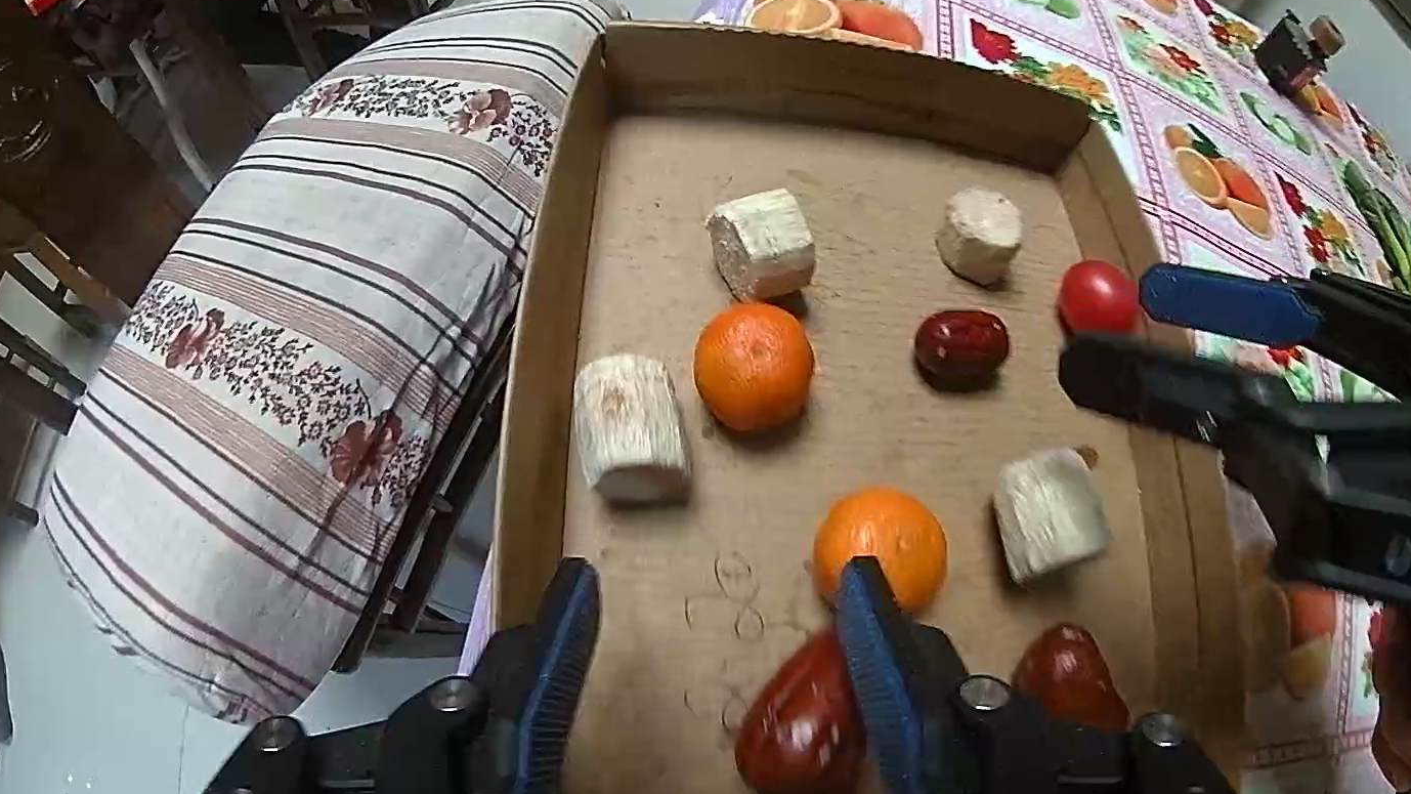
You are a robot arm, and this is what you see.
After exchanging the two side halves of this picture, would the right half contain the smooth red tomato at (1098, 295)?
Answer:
no
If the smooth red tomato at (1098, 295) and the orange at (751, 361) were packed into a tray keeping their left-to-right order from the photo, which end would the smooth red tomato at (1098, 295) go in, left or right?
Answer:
right
